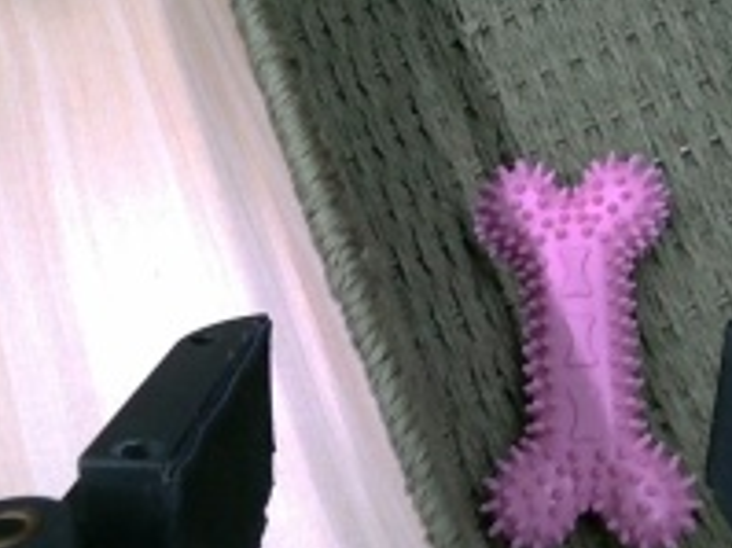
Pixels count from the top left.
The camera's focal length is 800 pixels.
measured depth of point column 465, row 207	271 millimetres
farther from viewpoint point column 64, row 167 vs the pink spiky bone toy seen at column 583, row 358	Point column 64, row 167
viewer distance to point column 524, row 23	288 millimetres
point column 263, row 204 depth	292 millimetres
